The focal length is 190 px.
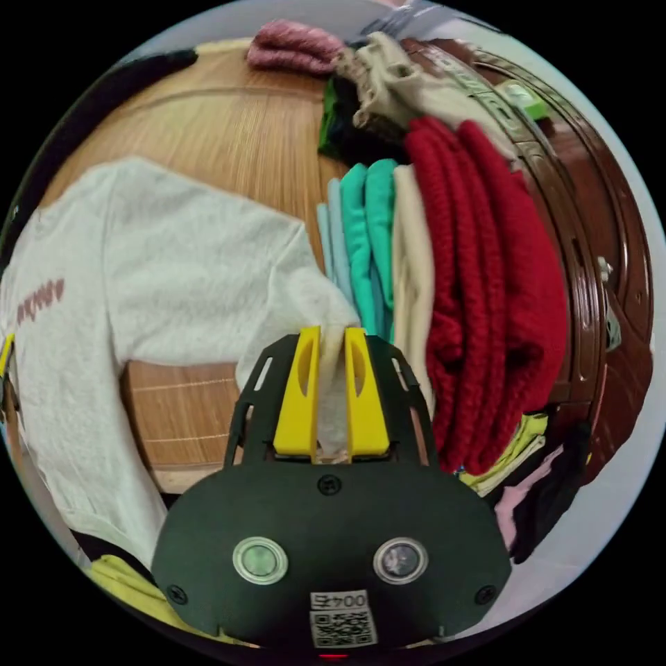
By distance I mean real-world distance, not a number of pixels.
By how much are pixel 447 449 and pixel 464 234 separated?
0.16m

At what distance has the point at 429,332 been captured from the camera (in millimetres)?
138

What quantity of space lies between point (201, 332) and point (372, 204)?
0.25 metres

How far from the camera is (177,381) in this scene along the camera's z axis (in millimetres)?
199

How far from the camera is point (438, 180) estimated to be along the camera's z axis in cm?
11.7

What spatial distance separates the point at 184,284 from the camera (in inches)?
7.99

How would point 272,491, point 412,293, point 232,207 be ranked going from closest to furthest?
point 272,491, point 412,293, point 232,207

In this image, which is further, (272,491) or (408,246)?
(408,246)

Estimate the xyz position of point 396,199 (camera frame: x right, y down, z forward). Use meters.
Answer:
(0.068, -0.142, 0.164)

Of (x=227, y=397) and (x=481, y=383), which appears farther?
(x=227, y=397)

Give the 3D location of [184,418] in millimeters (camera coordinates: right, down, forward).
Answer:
(-194, 109, 200)

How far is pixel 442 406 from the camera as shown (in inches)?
4.94

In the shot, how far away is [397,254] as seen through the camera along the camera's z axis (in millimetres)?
171

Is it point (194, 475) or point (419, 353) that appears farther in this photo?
point (194, 475)

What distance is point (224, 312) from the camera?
8.75 inches

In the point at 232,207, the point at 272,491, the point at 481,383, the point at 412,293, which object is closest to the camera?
the point at 272,491

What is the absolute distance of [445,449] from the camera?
122 millimetres

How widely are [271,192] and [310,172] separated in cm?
8.3

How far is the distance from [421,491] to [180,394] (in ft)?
0.90

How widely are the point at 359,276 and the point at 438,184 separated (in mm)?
126

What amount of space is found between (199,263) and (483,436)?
347 mm

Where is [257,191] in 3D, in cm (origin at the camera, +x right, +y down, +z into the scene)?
(-11.0, -21.6, 22.8)

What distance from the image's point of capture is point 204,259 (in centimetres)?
21.1
